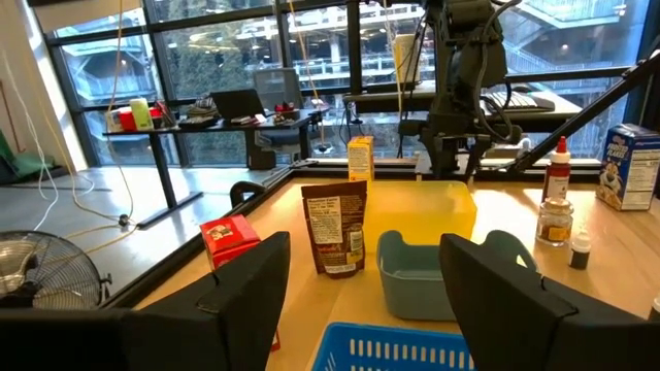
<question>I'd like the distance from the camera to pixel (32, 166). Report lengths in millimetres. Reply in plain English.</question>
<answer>Pixel (32, 166) is at a depth of 3819 millimetres.</answer>
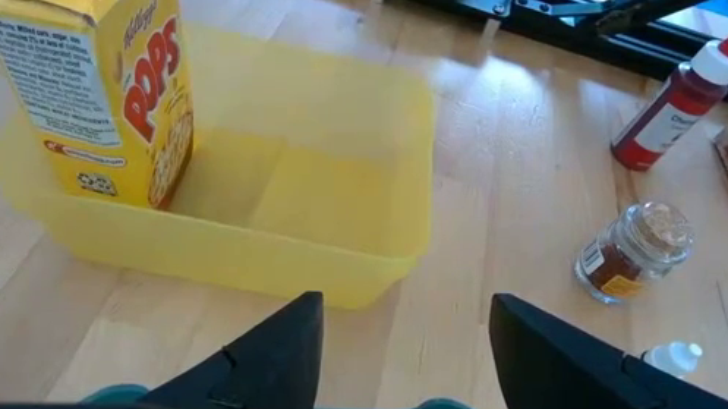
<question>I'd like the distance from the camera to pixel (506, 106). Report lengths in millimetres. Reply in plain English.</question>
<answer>Pixel (506, 106) is at a depth of 384 millimetres.</answer>
